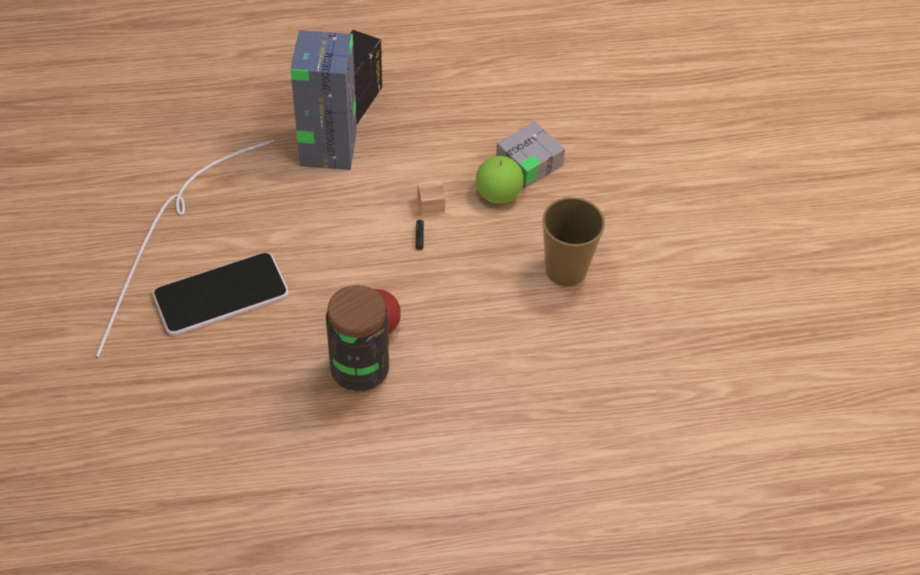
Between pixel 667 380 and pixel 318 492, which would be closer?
pixel 318 492

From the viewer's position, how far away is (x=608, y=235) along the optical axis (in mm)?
1796

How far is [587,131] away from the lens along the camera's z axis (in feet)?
6.248

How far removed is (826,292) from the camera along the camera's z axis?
68.94 inches

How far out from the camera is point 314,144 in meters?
1.812

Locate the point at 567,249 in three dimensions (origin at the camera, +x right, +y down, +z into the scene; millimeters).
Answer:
(133, -47, 1664)

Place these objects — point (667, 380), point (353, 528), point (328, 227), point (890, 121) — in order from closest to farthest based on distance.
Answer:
point (353, 528) < point (667, 380) < point (328, 227) < point (890, 121)

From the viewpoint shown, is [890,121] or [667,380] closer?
[667,380]

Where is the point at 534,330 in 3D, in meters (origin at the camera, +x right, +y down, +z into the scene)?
(0.094, 0.054, 1.703)

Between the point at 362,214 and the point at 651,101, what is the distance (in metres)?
0.461

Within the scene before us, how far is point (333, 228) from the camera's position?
1789 mm

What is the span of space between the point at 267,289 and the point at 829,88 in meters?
0.875

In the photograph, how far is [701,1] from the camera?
2.070 m

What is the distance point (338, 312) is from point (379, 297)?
0.167ft

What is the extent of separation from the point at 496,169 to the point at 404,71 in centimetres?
27.3

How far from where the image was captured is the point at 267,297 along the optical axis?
171.0 centimetres

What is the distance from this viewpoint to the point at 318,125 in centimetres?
178.0
